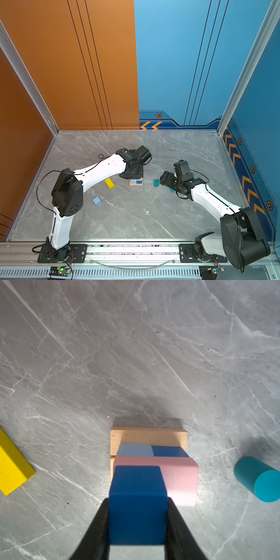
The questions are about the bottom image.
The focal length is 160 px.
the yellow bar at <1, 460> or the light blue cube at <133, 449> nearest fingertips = The light blue cube
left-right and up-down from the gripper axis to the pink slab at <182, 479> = Right 32 mm; up 2 mm
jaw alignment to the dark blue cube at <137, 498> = Right 1 mm; up 18 mm
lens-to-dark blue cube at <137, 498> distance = 79 mm
